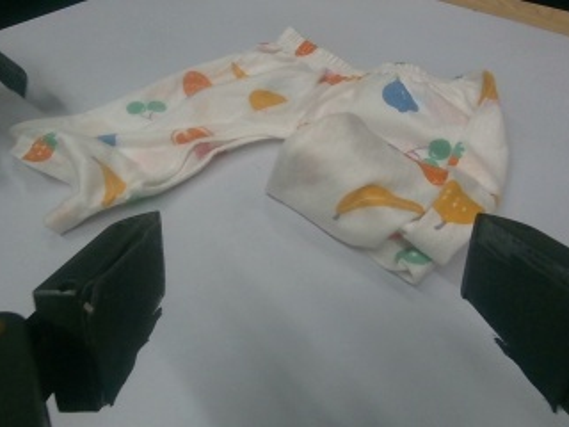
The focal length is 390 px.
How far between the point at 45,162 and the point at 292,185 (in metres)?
0.182

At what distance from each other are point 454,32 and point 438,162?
0.633 ft

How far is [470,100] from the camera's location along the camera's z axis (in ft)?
0.870

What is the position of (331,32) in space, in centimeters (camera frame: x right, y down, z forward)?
(4.6, -17.7, 37.9)

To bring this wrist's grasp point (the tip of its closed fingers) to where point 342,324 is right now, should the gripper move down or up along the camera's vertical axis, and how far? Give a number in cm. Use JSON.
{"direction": "down", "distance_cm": 4.8}

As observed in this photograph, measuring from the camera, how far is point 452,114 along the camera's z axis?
0.259 metres

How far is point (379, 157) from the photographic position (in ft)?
0.680

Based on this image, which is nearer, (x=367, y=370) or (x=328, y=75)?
(x=367, y=370)

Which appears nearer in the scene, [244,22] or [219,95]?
[219,95]

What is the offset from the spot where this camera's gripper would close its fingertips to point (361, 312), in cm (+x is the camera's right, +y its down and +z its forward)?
(3.2, 4.2, 8.0)

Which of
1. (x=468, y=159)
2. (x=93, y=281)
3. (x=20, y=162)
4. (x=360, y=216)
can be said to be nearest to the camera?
(x=93, y=281)

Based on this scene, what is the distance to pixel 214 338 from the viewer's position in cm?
18.9

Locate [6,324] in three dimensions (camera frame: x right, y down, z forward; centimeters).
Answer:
(-4.5, 1.8, 6.1)

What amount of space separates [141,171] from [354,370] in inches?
7.49

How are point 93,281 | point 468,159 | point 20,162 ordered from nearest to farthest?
point 93,281, point 468,159, point 20,162

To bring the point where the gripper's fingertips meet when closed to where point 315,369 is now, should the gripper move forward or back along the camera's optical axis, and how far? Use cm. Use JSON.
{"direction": "forward", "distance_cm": 6.4}

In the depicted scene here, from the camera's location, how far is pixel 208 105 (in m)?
0.308

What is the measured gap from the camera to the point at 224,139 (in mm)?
277

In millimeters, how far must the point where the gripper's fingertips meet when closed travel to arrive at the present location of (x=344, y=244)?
111

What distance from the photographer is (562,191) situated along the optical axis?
234 millimetres

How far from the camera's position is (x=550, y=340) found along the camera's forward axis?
7.1 cm

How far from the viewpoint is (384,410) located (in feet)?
0.538

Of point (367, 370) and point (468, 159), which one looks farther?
point (468, 159)

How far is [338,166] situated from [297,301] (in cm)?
7.4

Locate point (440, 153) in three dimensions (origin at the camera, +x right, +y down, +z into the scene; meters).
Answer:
(0.098, -0.038, 0.246)

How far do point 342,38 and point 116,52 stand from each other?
0.227 m

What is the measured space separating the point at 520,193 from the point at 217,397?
0.206 metres
